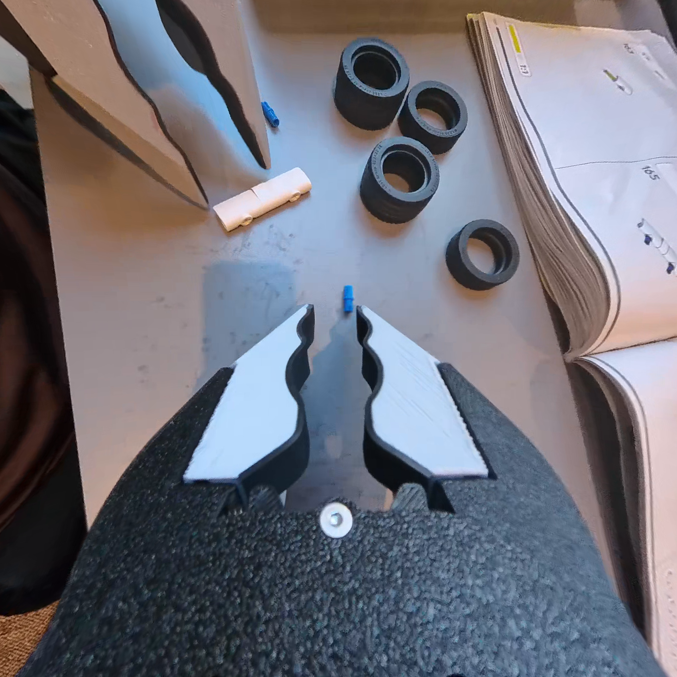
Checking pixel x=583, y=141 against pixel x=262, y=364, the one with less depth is pixel x=262, y=364.
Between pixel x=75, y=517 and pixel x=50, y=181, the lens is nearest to pixel x=50, y=181.
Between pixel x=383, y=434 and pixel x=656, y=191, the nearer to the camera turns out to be pixel x=383, y=434.
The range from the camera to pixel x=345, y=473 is 6 in.
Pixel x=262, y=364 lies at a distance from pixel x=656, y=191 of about 10 in.
